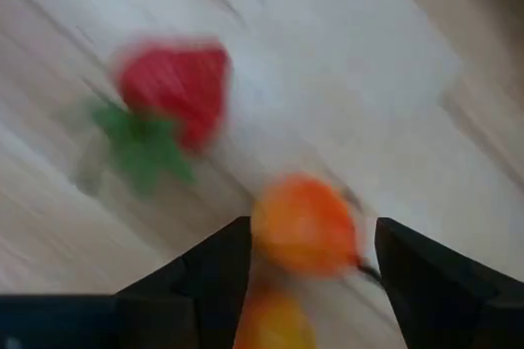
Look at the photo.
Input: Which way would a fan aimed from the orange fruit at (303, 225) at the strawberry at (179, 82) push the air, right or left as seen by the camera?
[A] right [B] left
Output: B
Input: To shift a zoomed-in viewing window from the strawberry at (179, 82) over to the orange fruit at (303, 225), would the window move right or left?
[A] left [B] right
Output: B
